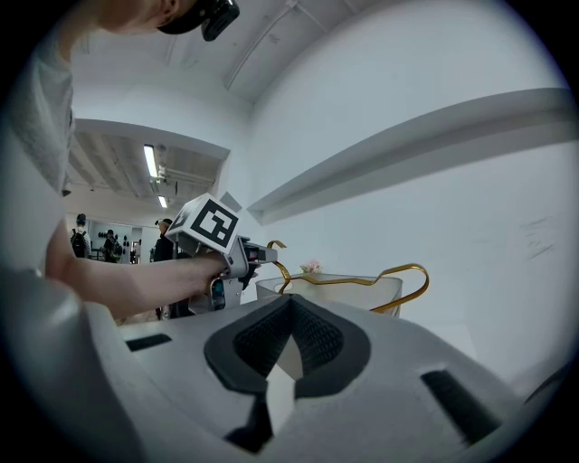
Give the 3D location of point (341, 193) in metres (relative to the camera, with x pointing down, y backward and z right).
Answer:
(-0.177, -0.665, 0.263)

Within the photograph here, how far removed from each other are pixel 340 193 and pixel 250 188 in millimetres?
784

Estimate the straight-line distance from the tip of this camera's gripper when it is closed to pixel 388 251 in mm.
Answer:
557

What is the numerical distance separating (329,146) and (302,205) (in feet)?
1.32

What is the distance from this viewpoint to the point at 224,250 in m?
0.16

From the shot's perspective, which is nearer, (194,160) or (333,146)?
(333,146)

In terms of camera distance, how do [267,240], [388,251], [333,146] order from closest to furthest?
1. [388,251]
2. [333,146]
3. [267,240]

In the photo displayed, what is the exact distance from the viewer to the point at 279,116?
3.023 feet

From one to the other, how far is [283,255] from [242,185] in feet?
2.49

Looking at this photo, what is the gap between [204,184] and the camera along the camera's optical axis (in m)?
3.24

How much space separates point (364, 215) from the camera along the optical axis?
573 millimetres

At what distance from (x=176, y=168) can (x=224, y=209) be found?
404.9 cm

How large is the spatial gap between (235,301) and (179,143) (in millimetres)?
1683

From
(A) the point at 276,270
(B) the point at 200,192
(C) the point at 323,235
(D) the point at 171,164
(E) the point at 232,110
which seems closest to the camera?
(C) the point at 323,235

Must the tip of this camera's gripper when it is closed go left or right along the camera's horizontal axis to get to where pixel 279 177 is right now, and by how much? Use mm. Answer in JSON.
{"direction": "left", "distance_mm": 62}

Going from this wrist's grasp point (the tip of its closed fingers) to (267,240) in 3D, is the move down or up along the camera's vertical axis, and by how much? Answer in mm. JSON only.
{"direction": "down", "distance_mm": 54}

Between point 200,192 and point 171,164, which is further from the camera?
point 200,192

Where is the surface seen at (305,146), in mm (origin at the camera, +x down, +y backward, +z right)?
(-448, -673, 82)

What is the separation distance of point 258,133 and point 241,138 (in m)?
0.29

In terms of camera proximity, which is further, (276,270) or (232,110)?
(232,110)

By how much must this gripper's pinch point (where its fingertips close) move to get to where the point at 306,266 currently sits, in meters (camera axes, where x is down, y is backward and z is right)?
(0.127, -0.526, 0.083)

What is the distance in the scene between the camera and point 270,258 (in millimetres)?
248

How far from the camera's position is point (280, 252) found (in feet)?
3.28

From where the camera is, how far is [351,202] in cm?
62.2

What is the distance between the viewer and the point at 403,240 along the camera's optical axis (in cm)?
44.5

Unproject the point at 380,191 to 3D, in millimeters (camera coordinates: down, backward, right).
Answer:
(-162, -520, 392)

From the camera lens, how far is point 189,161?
2591 mm
